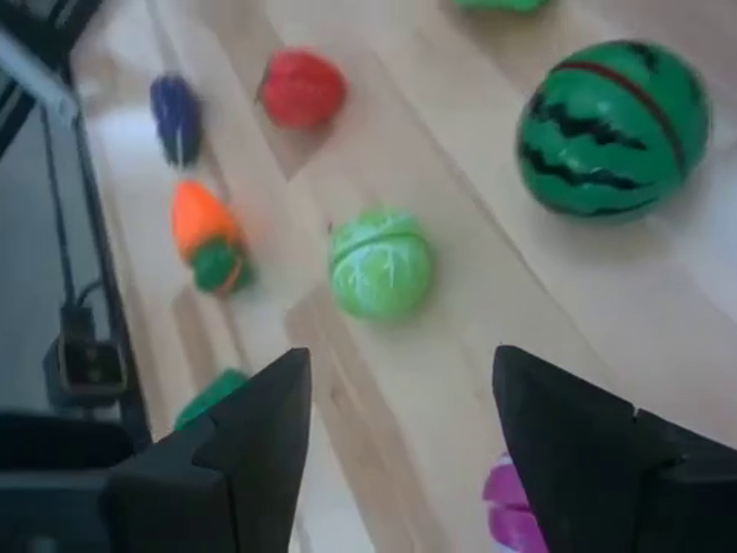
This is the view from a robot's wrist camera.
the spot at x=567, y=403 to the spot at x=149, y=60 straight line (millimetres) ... 488
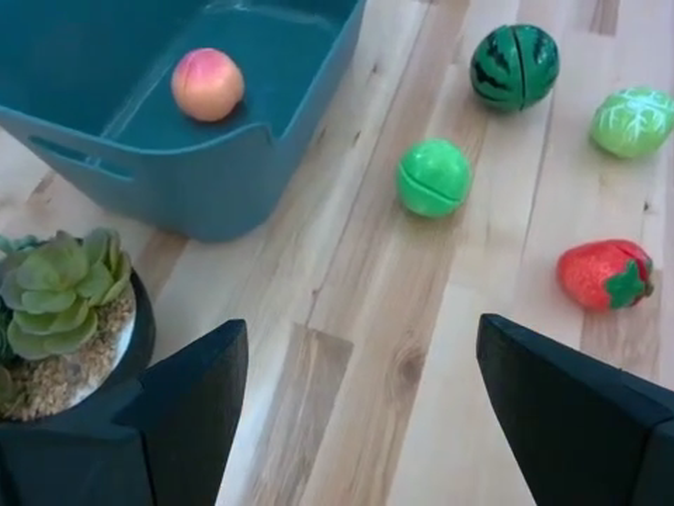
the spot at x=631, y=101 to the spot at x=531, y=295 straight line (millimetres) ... 159
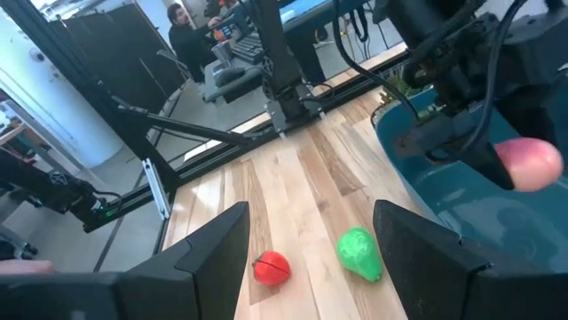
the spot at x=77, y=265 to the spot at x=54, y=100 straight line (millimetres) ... 2318
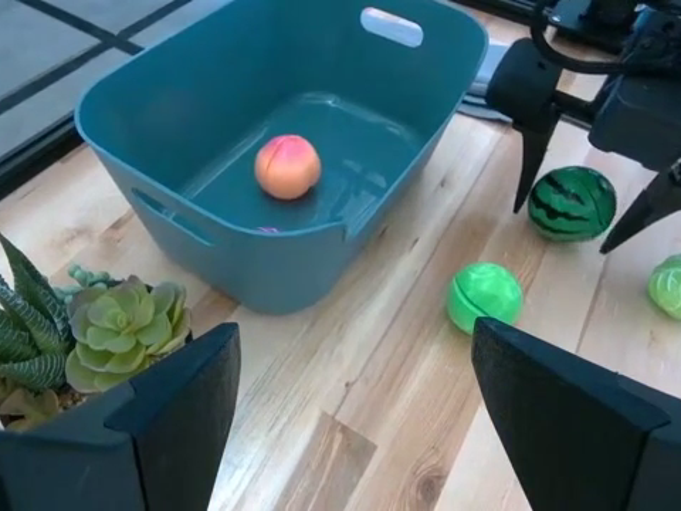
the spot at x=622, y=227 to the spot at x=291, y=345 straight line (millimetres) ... 263
